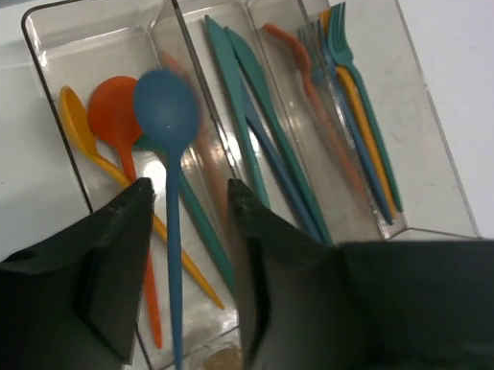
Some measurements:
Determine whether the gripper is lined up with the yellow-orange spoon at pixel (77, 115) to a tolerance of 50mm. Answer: No.
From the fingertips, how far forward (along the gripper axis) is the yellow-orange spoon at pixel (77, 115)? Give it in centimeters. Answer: 6.6cm.
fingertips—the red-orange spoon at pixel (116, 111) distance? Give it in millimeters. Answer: 95mm.
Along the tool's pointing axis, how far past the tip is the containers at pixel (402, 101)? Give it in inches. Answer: 4.7in.
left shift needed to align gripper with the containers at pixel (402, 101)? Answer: No.
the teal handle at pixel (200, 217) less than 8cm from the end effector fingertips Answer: No.
